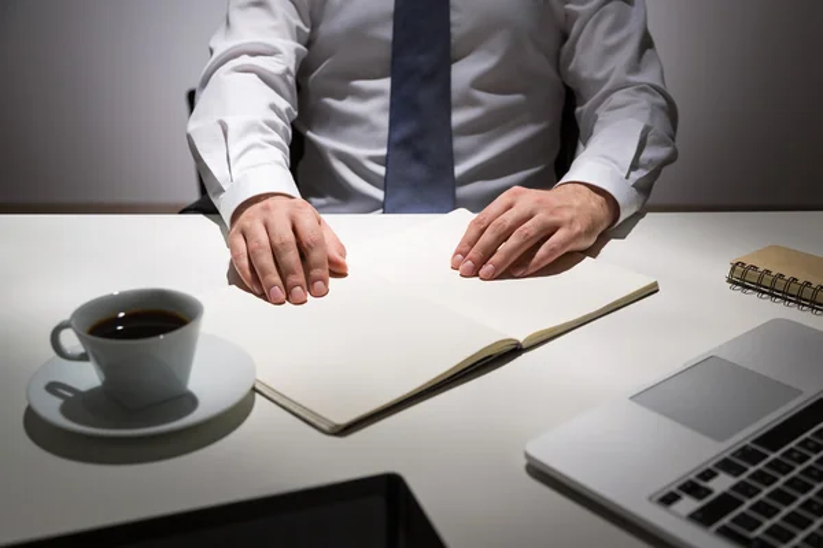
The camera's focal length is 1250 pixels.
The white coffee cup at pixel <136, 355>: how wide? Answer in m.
approximately 0.094 m
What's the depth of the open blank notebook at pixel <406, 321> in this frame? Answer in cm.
approximately 95.5 cm
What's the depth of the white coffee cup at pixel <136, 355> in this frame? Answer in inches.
approximately 31.6 in
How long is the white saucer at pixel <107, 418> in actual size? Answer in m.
approximately 0.148 m
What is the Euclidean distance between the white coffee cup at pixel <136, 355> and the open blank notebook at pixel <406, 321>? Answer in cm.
approximately 23.1 cm
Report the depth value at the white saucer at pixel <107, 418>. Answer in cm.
approximately 81.8 cm
